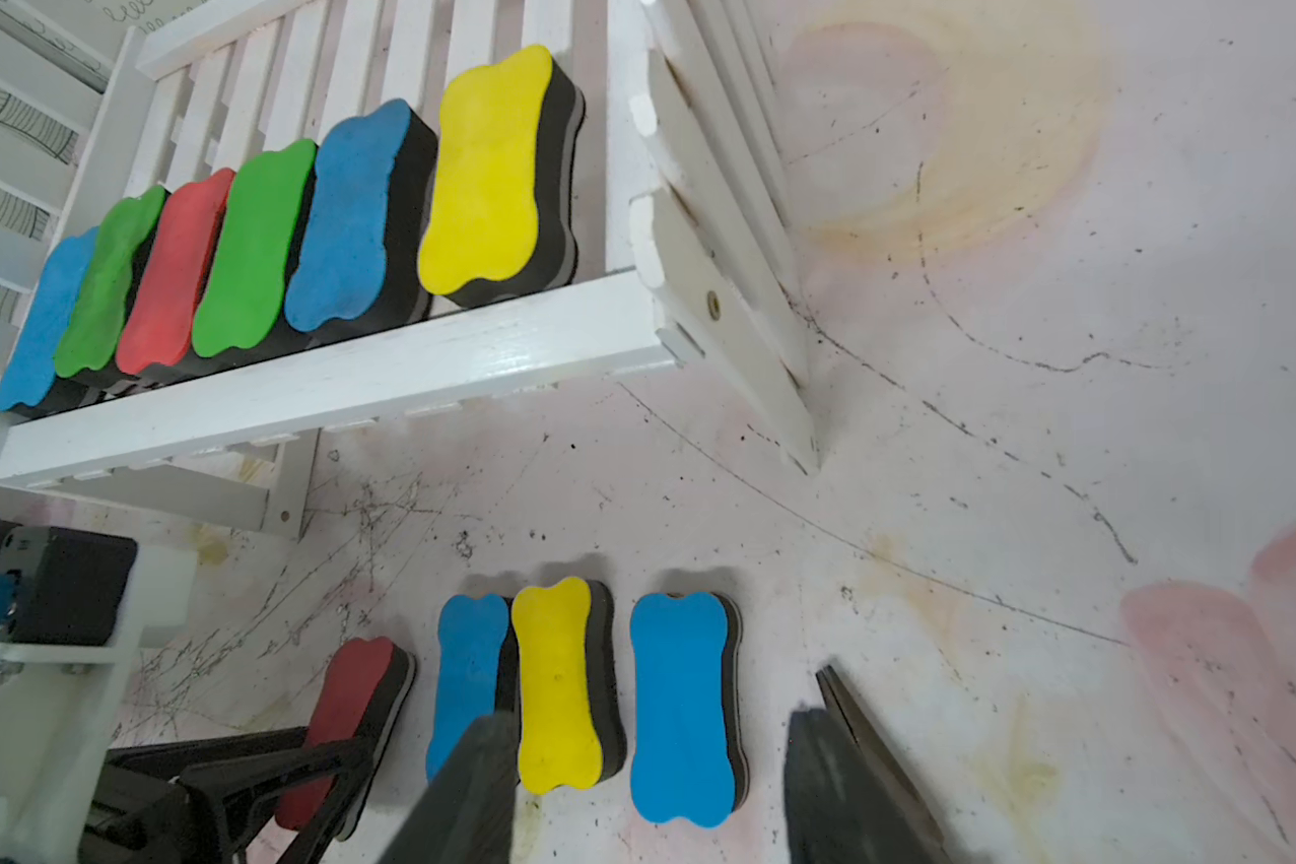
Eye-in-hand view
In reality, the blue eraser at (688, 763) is 0.036 meters wide.
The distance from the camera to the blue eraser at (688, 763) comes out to 0.237 meters.
